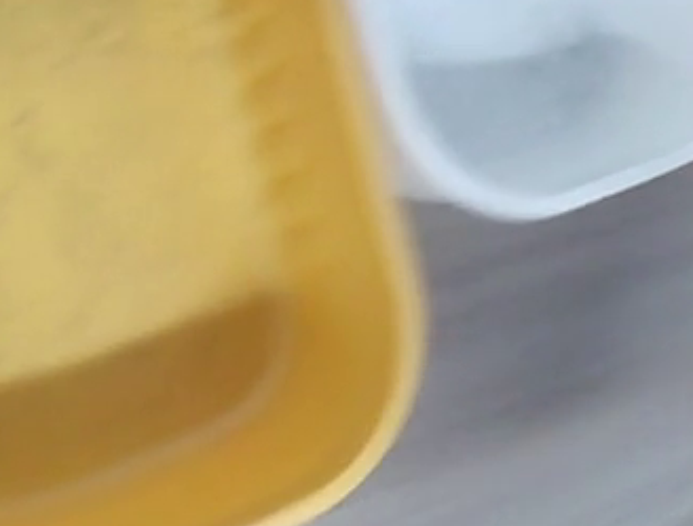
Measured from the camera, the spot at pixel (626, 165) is 0.27 meters away.
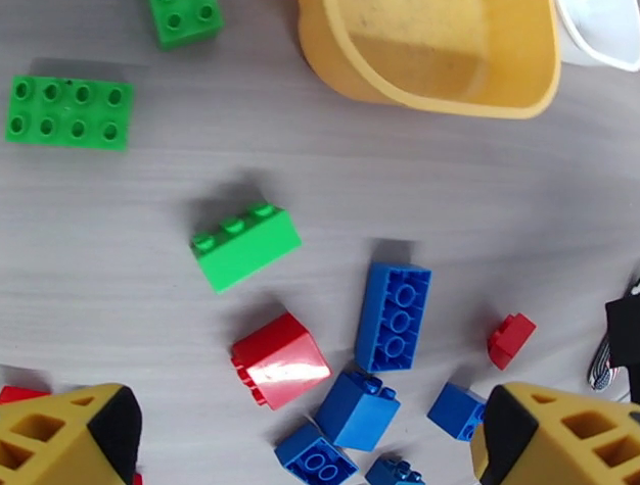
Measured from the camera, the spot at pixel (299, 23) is 0.21 meters away.
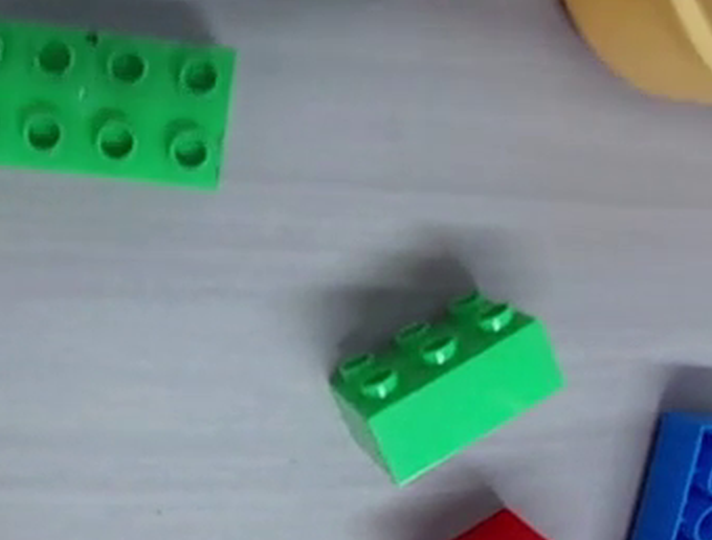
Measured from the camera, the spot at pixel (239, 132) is 0.21 meters away.
